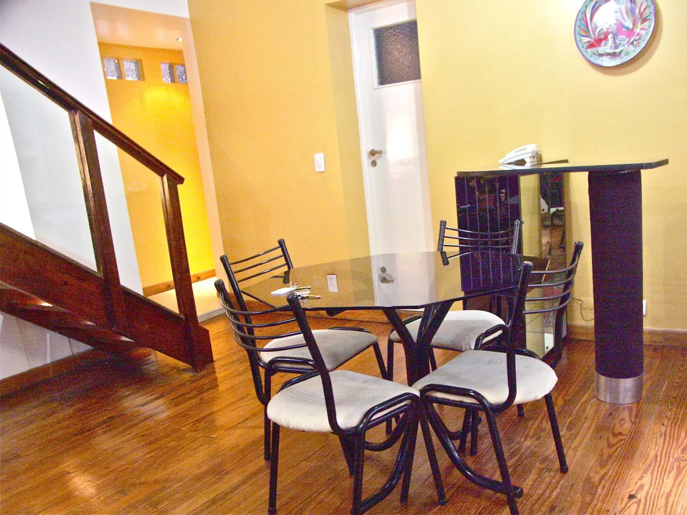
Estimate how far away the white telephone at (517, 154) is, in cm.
318.4
